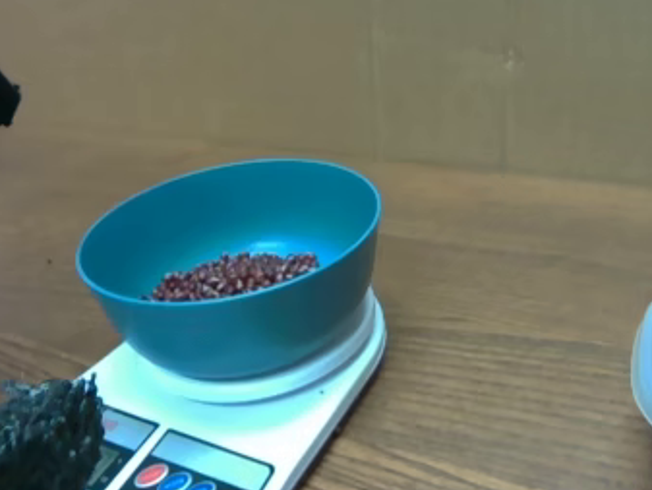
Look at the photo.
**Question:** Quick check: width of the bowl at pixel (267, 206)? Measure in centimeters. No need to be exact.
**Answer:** The bowl at pixel (267, 206) has a width of 14 cm.

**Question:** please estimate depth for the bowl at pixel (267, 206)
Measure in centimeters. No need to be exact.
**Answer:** The bowl at pixel (267, 206) lies at roughly 44 cm from the camera.

